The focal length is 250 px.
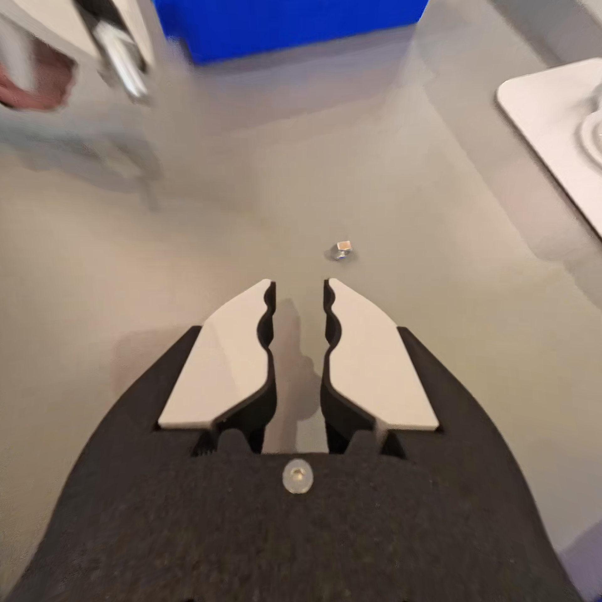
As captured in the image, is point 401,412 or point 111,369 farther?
point 111,369

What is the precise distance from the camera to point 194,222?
20.8cm

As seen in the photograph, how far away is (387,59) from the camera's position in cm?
27.6

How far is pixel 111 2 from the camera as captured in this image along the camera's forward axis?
0.381 feet

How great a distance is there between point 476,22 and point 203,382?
487 millimetres

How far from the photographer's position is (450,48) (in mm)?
286

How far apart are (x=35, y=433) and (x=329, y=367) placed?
206mm

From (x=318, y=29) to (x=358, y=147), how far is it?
146mm

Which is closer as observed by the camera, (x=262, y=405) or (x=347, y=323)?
(x=262, y=405)

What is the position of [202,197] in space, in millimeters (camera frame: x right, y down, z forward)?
(-84, -89, 216)

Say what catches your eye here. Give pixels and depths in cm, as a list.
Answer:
- nut (341, 251): 19.5 cm

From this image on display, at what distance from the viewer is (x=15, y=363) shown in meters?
0.171

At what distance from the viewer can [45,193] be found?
20.8 cm

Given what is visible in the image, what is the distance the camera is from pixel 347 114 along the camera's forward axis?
25.1 centimetres

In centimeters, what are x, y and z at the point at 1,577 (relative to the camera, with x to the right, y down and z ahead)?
(-16.7, 15.4, 14.1)

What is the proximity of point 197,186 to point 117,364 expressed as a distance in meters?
0.154

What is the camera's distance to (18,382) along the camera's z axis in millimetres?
168

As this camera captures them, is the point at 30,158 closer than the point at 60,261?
No
